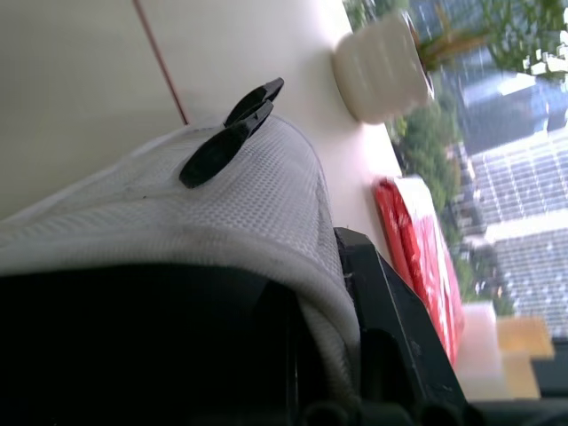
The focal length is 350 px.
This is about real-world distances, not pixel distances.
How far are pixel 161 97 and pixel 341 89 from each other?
28.7cm

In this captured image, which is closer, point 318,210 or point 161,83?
point 318,210

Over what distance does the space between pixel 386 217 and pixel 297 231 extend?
13.39 inches

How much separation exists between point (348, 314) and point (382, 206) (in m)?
0.345

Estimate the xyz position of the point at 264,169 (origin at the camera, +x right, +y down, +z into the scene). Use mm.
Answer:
(-4, -10, 73)

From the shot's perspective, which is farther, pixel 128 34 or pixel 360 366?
pixel 128 34

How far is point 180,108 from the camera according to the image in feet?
0.491

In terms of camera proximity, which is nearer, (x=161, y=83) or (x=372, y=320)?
(x=372, y=320)

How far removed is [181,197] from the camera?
0.207ft

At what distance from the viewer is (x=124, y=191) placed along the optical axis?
7.0cm

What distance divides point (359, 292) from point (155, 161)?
0.187 ft

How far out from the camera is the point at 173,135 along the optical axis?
134 millimetres

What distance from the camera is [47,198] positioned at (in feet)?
0.297

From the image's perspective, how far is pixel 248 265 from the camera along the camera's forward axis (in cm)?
5.7

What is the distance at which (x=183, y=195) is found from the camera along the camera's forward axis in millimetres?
64

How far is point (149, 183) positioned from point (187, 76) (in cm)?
10.4

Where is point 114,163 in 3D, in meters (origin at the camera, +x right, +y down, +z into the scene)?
(-0.054, -0.016, 0.110)

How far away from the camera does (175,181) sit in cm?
6.8

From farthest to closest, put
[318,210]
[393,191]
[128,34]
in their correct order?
[393,191]
[128,34]
[318,210]

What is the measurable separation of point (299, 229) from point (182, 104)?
0.370ft

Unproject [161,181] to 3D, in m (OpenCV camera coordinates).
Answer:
(-0.025, -0.007, 0.070)

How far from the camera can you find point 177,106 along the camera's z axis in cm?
14.8

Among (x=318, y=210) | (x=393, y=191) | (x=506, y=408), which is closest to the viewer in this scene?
(x=506, y=408)
